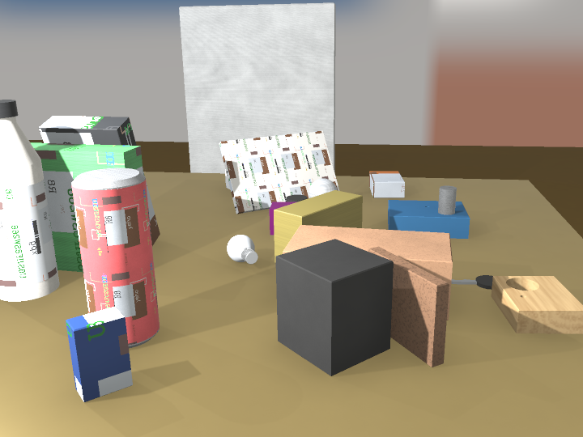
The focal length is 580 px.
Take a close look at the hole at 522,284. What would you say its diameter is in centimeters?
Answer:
3
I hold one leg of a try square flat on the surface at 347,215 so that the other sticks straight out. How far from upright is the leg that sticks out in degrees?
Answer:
90
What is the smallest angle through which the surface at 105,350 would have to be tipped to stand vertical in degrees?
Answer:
0
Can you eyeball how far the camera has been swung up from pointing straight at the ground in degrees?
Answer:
72
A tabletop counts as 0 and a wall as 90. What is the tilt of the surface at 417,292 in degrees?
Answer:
90
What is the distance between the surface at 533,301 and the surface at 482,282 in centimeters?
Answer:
8
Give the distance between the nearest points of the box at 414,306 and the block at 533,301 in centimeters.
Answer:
8
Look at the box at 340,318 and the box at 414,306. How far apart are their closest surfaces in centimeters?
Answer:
1
